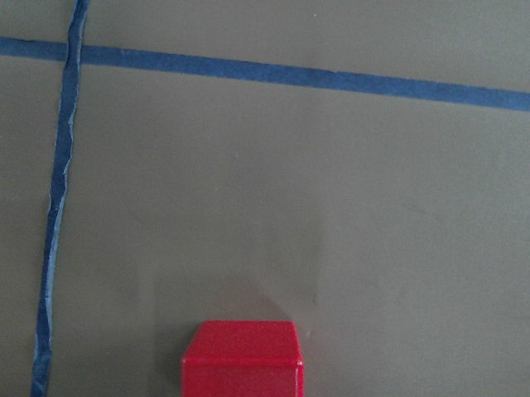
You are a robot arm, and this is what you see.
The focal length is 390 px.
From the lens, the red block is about 15.8 cm away.
